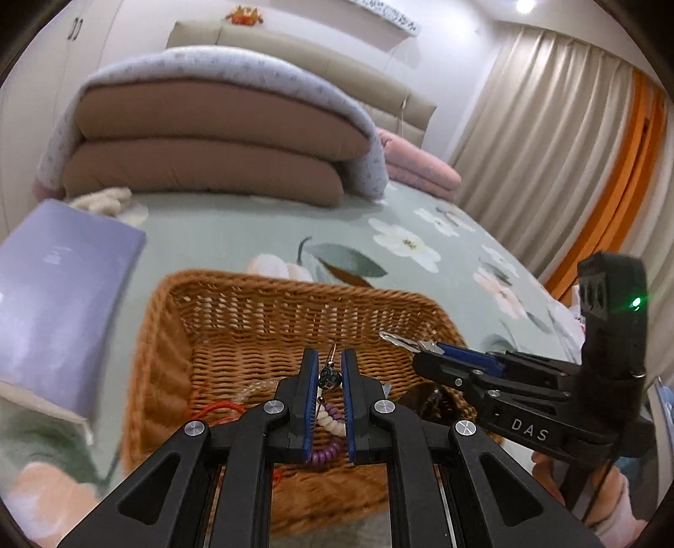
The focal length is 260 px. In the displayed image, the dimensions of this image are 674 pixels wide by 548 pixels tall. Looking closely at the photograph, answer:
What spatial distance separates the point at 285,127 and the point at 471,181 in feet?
6.490

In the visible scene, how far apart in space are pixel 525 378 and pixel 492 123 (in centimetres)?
231.0

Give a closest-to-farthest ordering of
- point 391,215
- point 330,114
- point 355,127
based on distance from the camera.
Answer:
point 330,114, point 355,127, point 391,215

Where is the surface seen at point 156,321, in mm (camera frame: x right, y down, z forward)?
(-120, 23, 148)

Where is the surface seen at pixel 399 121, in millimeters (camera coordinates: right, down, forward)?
(494, -1209, 1555)

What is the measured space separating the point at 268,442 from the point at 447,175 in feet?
5.110

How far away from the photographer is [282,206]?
0.505m

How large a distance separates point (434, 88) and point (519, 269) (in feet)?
5.499

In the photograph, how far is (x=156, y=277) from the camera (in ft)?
0.829

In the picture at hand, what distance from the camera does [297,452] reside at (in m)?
0.062

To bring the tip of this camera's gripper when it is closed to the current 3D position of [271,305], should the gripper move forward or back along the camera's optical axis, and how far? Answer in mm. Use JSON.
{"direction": "forward", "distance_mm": 95}

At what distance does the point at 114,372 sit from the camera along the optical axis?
156 mm

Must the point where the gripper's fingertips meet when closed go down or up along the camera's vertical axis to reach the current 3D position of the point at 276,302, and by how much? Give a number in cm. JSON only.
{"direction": "up", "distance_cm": 2.2}

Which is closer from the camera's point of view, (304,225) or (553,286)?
(304,225)

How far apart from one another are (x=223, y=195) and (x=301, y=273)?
25.5 cm

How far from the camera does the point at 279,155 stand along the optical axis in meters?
0.467

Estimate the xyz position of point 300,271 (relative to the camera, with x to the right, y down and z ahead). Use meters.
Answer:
(-0.043, -0.023, 0.360)

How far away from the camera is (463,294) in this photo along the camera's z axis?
19.79 inches

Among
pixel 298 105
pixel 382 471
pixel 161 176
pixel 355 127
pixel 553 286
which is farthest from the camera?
pixel 553 286

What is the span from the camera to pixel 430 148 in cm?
196.7

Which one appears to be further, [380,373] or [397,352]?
[397,352]

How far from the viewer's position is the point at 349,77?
1228 mm

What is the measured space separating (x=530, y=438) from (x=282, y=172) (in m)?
0.539

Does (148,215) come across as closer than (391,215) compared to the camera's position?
Yes

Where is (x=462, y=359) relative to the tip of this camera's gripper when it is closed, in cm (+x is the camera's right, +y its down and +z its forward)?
(9.8, 1.9, 4.2)

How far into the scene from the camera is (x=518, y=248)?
149.8cm

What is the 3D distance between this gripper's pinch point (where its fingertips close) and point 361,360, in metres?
0.136
